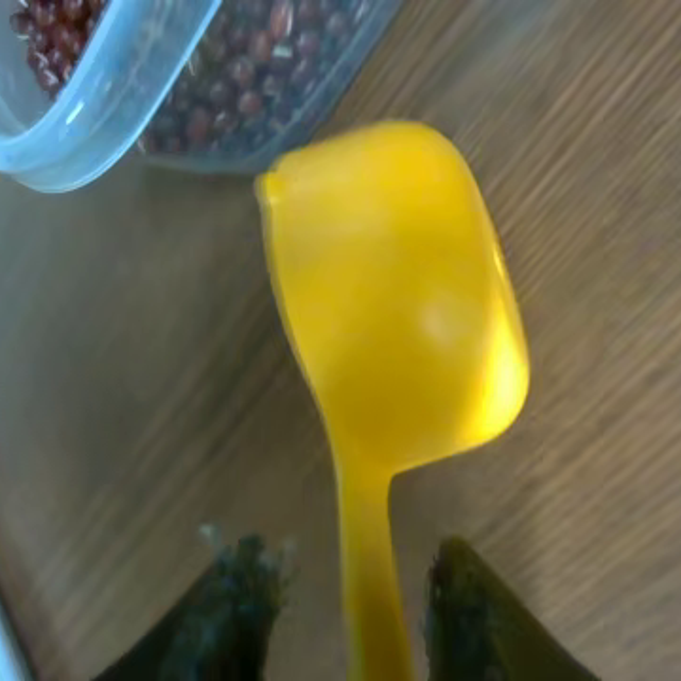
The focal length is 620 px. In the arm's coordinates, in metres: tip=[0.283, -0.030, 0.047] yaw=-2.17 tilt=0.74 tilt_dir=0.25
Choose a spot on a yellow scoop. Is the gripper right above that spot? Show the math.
Yellow scoop: pixel (392, 290)
Where the gripper would land: (496, 498)
Gap right in the image ≈ -0.002 m
Gap up in the image ≈ 0.044 m
Image right, in the arm's axes = (cos(yaw), sin(yaw)) = (cos(-2.17), sin(-2.17)) = (-0.564, -0.826)
Image up, in the arm's axes = (-sin(yaw), cos(yaw)) = (0.826, -0.564)
Move = gap right × image right + gap up × image up = -0.002 × (-0.564, -0.826) + 0.044 × (0.826, -0.564) = (0.037, -0.023) m
Target = tip + move = (0.283, -0.030) + (0.037, -0.023) = (0.320, -0.053) m
Length of the move = √(0.037² + (-0.023)²) = 0.044 m
Lined up (within 0.02 m)? 0.044 ≥ 0.02, so no
